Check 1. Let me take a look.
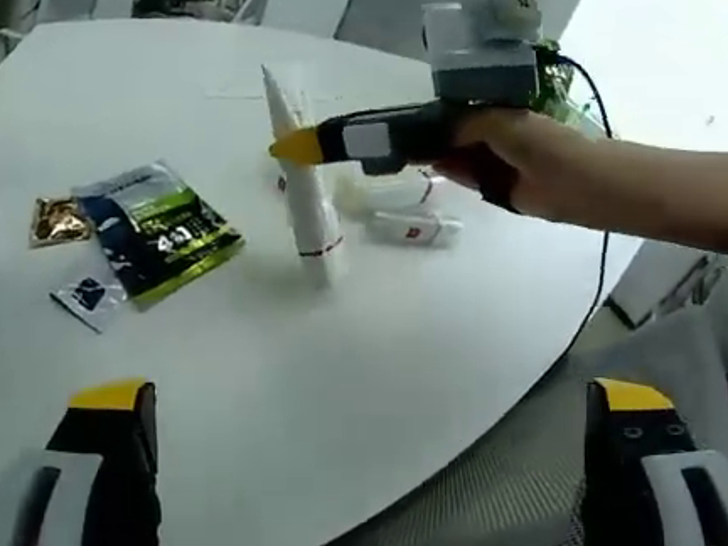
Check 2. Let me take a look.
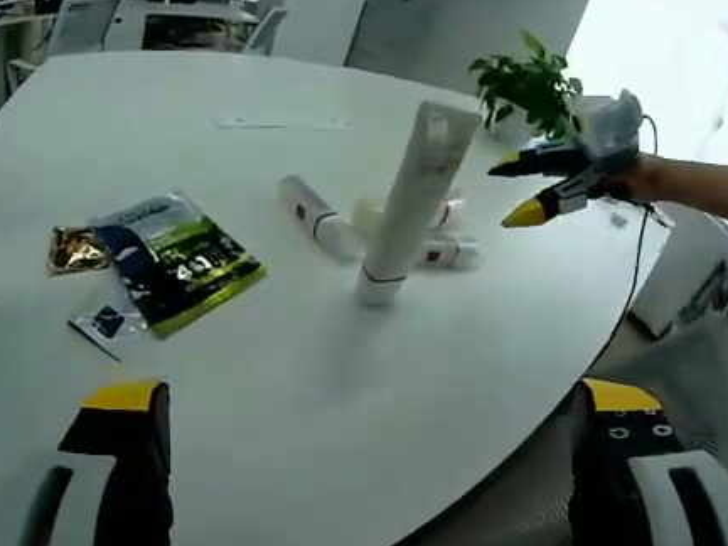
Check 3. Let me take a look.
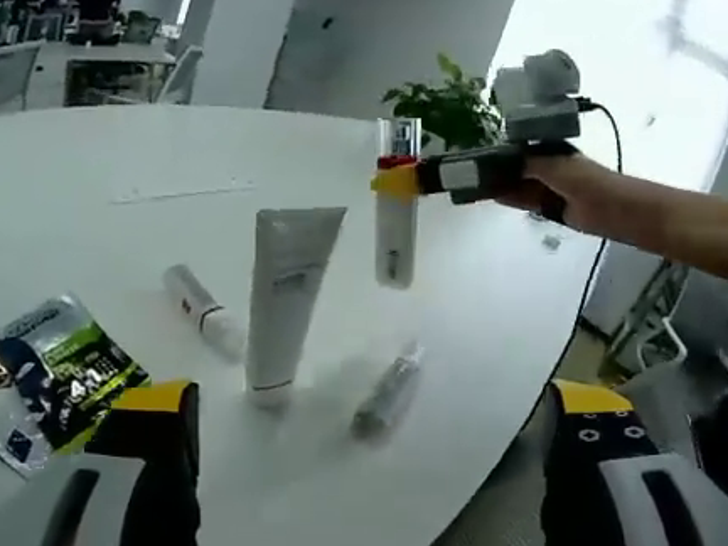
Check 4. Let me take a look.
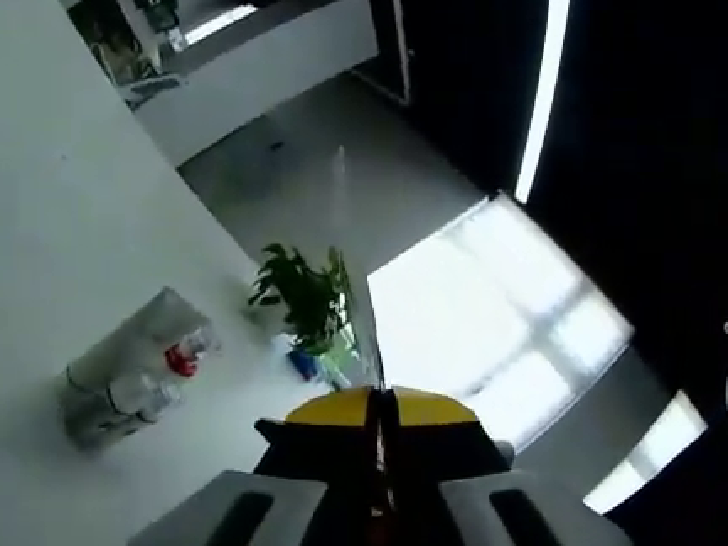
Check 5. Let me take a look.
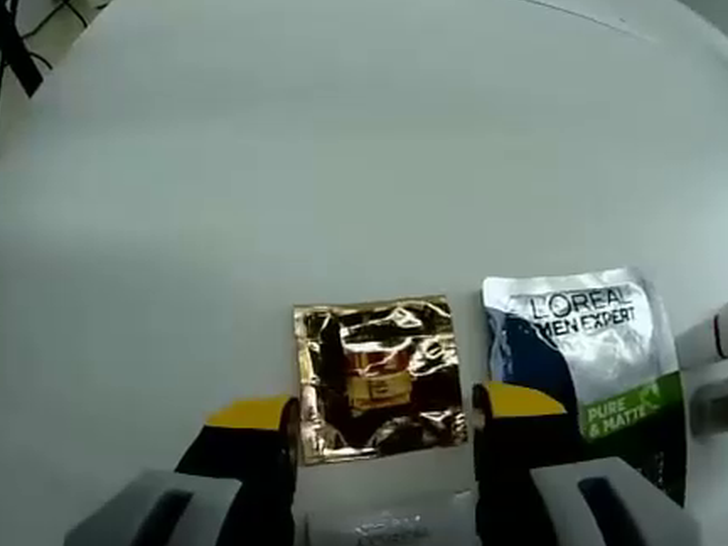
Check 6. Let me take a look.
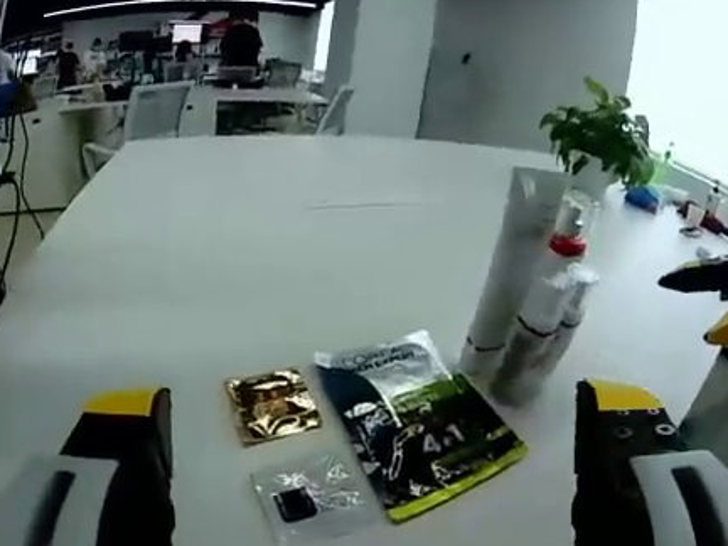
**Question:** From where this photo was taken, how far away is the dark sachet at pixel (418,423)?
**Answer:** 10.1 in

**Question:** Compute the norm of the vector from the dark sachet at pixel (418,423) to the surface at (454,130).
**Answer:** 148.1 in

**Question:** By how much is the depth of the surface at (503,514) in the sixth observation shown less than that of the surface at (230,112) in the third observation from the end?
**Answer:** 103.1 in

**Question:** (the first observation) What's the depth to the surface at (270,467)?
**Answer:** 7.7 in

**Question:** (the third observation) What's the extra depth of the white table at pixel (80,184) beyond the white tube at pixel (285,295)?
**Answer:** 8.6 in

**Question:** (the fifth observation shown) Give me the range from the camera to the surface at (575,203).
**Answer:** 6.8 in

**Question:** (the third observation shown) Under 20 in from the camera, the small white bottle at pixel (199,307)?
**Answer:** Yes

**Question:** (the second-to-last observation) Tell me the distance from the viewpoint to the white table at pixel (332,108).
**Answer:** 7.5 in

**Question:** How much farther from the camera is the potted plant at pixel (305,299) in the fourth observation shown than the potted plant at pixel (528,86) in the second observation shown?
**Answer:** 10.9 in

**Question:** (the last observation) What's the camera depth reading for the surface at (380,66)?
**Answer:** 106.1 in

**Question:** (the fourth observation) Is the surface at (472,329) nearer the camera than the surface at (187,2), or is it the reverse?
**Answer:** The surface at (472,329)

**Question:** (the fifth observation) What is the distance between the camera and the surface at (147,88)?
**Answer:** 7.7 in

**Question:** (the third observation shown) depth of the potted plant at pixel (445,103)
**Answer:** 35.9 in

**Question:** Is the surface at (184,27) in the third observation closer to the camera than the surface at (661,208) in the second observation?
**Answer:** No

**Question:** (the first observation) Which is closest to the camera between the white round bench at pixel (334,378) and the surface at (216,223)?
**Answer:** The white round bench at pixel (334,378)

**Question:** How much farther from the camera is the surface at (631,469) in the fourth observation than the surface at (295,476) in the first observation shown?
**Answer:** 62.6 in

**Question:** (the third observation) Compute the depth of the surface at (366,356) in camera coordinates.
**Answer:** 15.1 in

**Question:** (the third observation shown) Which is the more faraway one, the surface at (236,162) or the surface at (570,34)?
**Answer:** The surface at (570,34)

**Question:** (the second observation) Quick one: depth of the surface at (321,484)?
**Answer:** 7.8 in

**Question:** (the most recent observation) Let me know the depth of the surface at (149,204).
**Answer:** 20.9 in

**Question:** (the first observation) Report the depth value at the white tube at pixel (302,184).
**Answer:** 10.0 in

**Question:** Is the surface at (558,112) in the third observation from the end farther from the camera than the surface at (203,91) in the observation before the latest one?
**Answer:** Yes

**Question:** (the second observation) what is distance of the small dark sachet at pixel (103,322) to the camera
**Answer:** 8.7 in

